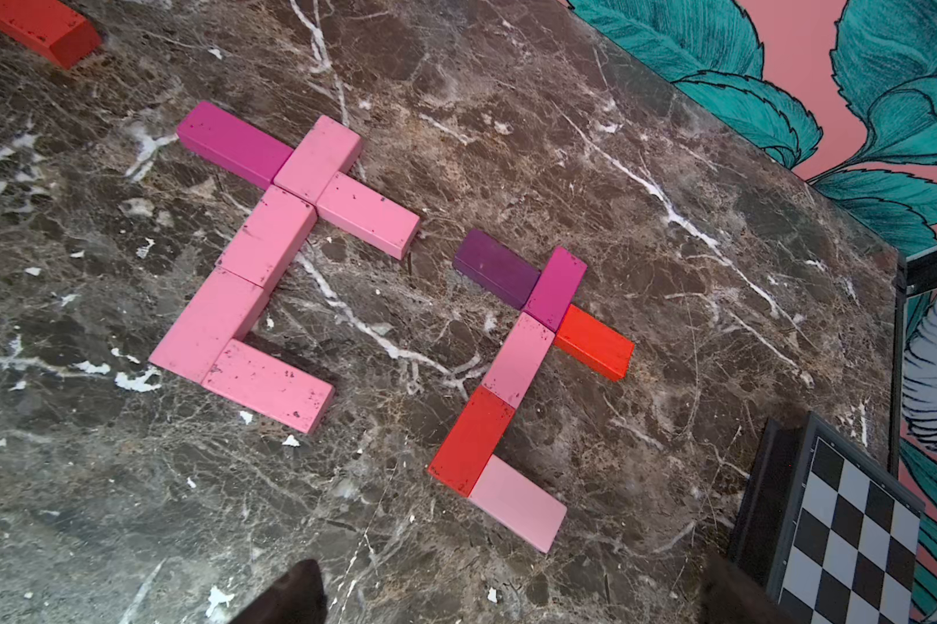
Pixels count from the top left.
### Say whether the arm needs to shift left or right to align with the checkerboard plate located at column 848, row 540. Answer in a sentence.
From the hand's current position, the checkerboard plate located at column 848, row 540 is to the right.

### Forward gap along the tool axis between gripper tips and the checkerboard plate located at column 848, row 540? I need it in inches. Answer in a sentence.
Projected onto the approach axis, the distance from the fingertips to the checkerboard plate located at column 848, row 540 comes to 5.6 inches.

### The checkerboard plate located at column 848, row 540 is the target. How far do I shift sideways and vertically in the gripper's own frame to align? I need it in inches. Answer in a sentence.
To line the gripper up with the checkerboard plate located at column 848, row 540 in its own frame, it should move 9.8 inches to the right and 6.1 inches down.

